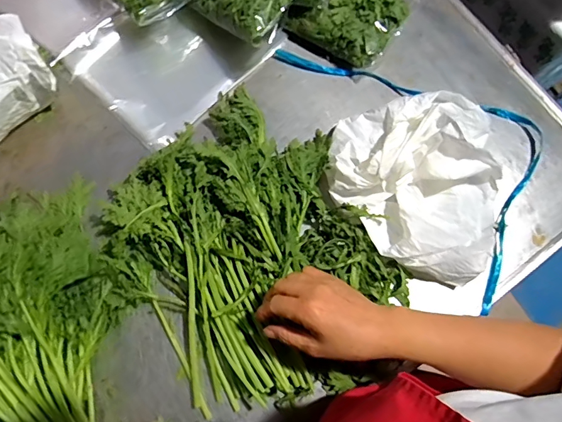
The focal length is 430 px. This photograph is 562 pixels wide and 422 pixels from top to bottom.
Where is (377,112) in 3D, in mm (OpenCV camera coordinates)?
(125, -127, 548)

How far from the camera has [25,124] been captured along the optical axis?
0.575m

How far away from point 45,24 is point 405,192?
1.832 feet

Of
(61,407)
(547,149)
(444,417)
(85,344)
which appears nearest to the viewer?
(444,417)

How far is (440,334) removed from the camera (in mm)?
397

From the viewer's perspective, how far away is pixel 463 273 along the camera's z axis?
1.605 feet

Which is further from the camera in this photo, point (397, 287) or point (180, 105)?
point (180, 105)

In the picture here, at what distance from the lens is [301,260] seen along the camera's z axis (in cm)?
49.6

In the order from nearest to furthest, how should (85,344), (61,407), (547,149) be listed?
(61,407) → (85,344) → (547,149)

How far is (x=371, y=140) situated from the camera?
0.546 meters

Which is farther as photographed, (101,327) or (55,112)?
(55,112)

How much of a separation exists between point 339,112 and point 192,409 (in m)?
0.414

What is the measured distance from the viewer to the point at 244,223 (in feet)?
1.645

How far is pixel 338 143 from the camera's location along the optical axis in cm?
52.5

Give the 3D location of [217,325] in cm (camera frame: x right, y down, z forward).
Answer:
(-7.1, 12.7, 47.6)

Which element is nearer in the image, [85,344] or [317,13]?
[85,344]

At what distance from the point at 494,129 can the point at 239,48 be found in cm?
37.9

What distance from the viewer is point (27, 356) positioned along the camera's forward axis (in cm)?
42.6

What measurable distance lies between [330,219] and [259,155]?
0.392 ft

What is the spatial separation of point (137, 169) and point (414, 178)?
1.131ft

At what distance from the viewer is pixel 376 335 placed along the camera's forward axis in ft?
1.289

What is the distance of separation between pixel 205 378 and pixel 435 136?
1.251 feet

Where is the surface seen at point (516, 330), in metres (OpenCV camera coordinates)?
(0.221, 0.112, 0.395)
